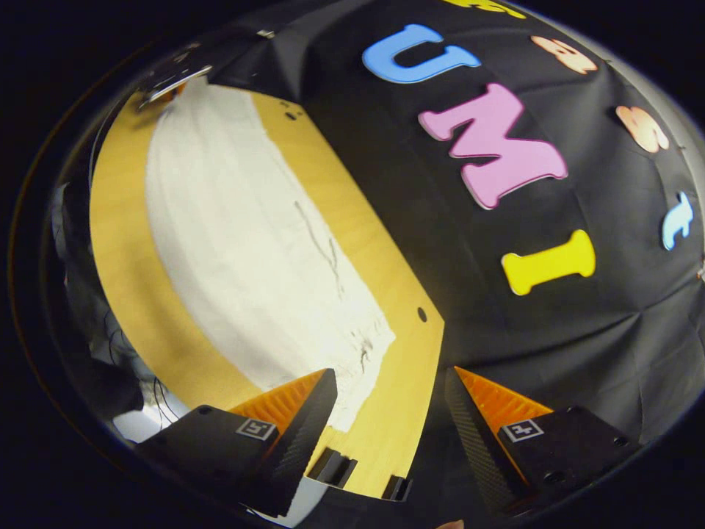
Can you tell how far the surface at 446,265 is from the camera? 0.685m
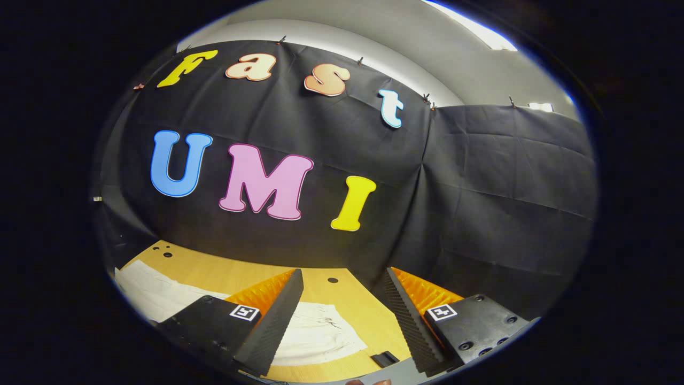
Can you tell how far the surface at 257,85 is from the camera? 0.497m
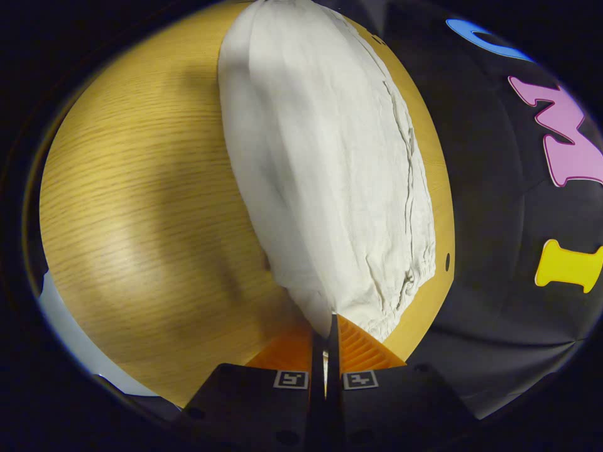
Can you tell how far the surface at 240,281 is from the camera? 0.112m
